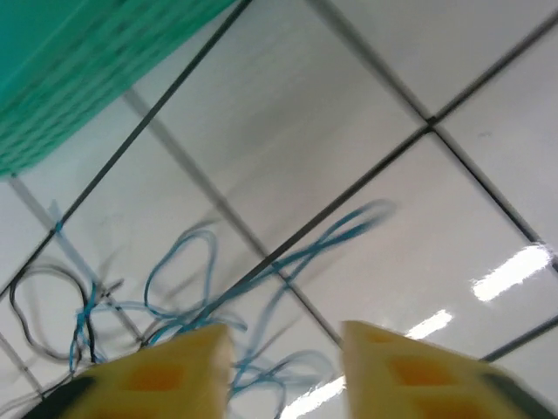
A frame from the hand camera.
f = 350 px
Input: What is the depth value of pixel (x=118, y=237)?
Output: 8.0 inches
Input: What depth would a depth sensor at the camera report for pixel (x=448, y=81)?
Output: 5.7 inches
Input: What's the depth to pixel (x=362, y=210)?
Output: 6.4 inches
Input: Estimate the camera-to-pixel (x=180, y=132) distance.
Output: 7.1 inches
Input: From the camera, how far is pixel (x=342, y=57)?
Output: 6.1 inches
